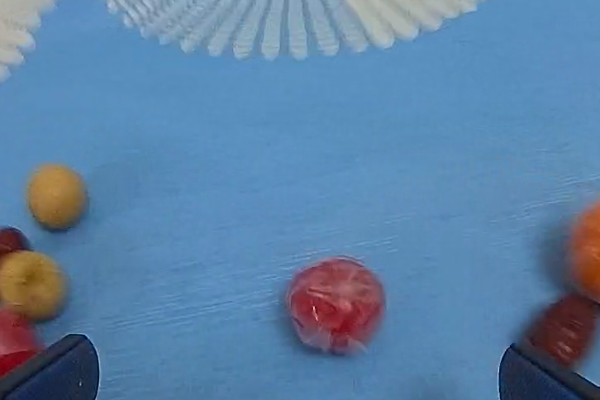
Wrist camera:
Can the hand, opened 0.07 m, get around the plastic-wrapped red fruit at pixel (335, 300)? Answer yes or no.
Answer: Yes.
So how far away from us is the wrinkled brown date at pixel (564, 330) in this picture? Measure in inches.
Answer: 7 in.
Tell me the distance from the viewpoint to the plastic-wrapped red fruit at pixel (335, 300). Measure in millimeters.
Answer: 191 mm.
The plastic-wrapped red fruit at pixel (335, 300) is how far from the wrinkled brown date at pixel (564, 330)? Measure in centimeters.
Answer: 8 cm.
